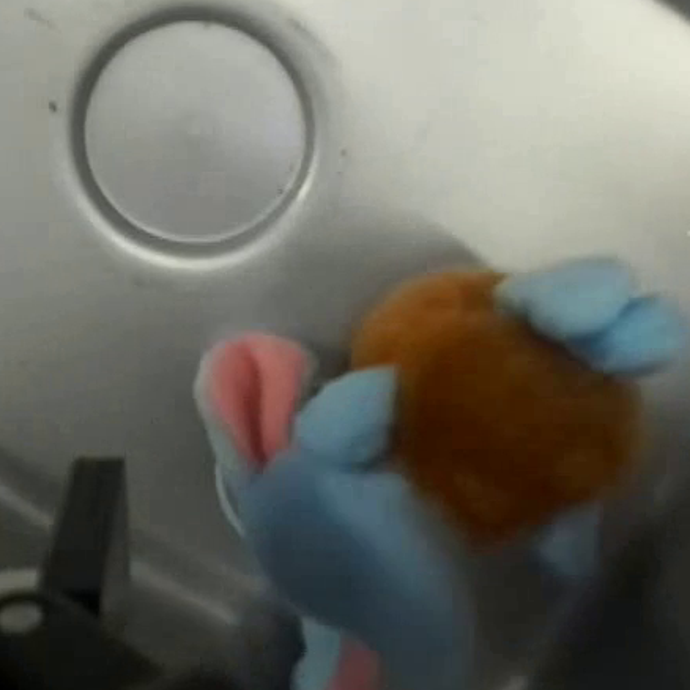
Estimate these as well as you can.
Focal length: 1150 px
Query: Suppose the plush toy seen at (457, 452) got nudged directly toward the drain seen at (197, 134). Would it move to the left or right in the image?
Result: left
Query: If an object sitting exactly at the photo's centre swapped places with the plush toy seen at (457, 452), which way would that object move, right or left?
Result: right
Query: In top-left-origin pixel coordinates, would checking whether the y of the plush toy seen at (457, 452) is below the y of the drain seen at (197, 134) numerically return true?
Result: no
